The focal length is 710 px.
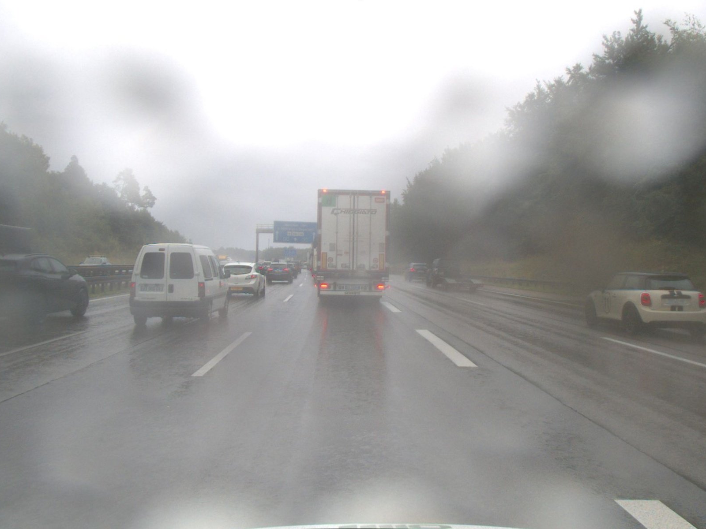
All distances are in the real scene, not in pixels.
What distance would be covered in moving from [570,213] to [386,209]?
1703 inches

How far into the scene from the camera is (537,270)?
55655 millimetres

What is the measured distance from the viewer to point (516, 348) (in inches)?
518

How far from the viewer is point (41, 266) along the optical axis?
1595 cm

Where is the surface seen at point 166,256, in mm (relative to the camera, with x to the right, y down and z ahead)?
(-4271, -169, 16300)

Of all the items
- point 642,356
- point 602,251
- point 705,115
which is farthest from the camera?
point 602,251

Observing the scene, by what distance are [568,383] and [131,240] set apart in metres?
10.8

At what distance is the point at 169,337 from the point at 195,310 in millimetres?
845

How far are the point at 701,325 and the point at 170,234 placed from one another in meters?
11.7

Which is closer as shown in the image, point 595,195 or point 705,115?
point 705,115

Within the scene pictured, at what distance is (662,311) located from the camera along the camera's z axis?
1489 centimetres

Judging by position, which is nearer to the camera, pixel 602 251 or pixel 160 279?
pixel 160 279

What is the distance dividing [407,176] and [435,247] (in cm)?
255

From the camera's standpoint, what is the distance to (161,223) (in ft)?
53.3

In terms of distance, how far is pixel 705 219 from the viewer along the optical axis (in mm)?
37188

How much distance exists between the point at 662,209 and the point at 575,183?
60.0 ft

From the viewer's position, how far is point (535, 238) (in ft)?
260

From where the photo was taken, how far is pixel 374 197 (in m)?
25.3

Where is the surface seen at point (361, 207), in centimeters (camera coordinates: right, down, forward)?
(31, -191, 2524)

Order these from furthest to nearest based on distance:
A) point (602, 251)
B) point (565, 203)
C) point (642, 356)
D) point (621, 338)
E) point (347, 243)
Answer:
point (565, 203) → point (602, 251) → point (347, 243) → point (621, 338) → point (642, 356)

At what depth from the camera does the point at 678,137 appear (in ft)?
122

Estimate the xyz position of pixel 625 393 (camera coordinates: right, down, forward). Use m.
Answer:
(3.25, 1.47, 8.47)

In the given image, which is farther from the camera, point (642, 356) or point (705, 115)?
point (705, 115)
